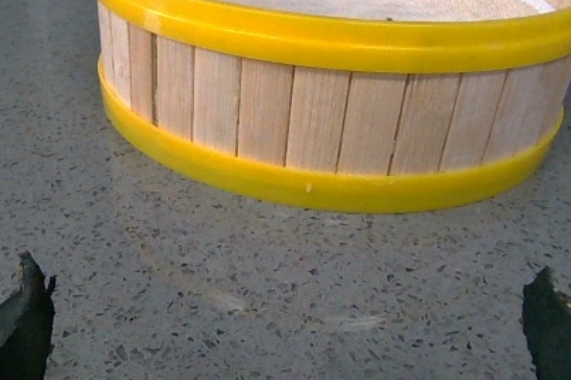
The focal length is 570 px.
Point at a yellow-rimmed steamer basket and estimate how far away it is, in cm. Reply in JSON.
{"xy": [281, 107], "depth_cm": 18.2}
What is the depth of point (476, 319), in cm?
15.8
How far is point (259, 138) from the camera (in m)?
0.191
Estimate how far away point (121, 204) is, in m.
0.197
